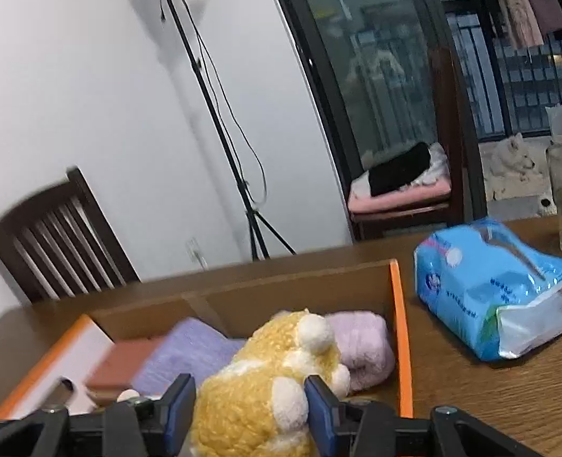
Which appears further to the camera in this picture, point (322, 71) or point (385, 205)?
point (322, 71)

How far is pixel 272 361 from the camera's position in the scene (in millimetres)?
139

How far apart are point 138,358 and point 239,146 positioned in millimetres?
1517

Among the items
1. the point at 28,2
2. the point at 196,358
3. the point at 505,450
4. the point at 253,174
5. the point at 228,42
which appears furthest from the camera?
the point at 253,174

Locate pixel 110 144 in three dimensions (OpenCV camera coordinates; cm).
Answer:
(-60.1, -31.8, 130.4)

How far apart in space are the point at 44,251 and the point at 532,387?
104.6 centimetres

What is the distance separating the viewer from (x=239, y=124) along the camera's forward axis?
174.1 centimetres

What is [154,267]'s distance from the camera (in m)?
1.41

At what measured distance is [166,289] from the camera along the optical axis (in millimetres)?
562

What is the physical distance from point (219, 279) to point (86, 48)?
1221 millimetres

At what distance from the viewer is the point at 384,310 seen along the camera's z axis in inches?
12.05

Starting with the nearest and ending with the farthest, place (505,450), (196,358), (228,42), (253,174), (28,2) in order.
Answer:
(505,450)
(196,358)
(28,2)
(228,42)
(253,174)

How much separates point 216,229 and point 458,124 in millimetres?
1189

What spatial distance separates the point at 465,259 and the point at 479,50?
130.63 inches

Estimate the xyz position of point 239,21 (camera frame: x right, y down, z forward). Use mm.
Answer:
(-162, -925, 1571)

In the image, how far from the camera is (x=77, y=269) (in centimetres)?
99.1

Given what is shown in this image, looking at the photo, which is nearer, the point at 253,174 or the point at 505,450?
the point at 505,450

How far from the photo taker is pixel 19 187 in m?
0.91

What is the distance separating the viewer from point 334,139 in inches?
70.47

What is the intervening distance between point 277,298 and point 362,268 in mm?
77

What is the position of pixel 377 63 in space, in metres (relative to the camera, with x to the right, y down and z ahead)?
(0.452, -0.774, 1.684)

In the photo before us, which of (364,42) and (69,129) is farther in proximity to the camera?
(364,42)

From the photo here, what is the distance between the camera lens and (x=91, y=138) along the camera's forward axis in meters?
1.22
